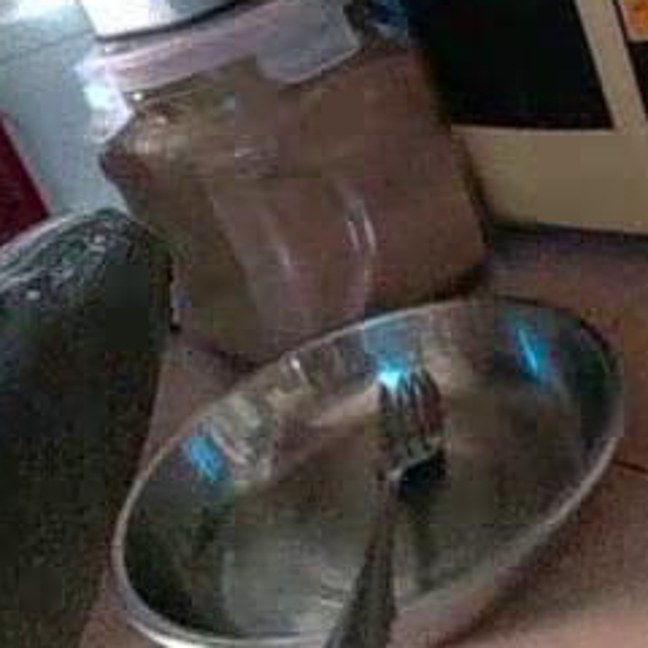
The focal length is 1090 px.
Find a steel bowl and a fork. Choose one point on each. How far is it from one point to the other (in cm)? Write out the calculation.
Steel bowl: pixel (249, 511), depth: about 35.6 cm
Fork: pixel (411, 411), depth: about 37.6 cm
Gap in the image plane: about 6.0 cm
Depth gap = 37.6 - 35.6 = 2.0 cm
Total distance = sqrt(gap in the image plane^2 + depth gap^2) = sqrt(6.0^2 + 2.0^2) = 6.3 cm
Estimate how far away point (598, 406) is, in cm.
31.6
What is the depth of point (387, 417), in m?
0.38
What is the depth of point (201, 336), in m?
0.45
